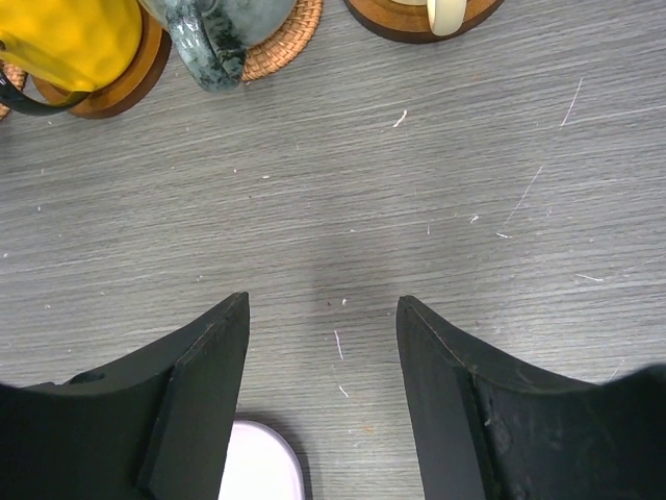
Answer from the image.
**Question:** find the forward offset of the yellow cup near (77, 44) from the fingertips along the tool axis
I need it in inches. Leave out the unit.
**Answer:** 6.3

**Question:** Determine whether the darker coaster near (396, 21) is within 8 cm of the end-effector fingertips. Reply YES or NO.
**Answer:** NO

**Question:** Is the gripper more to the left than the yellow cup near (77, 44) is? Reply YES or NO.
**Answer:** NO

